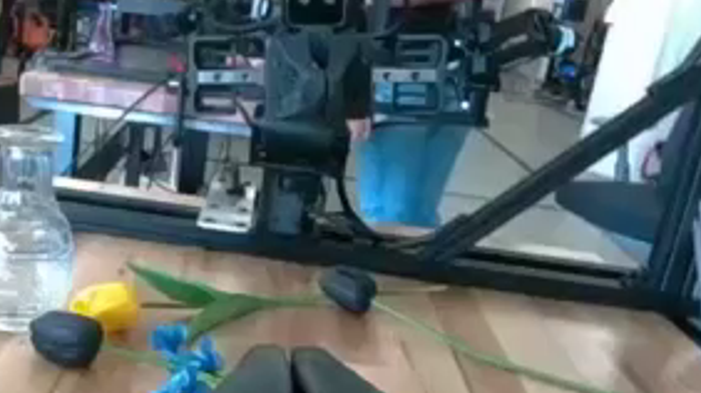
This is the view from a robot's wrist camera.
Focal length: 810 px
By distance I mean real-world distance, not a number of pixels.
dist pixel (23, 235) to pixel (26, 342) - 2.8 inches.
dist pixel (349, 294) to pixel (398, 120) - 5.8 inches.
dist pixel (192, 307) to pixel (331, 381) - 21.3 inches.
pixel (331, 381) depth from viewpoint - 3.6 inches.
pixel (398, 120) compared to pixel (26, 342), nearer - Pixel (26, 342).
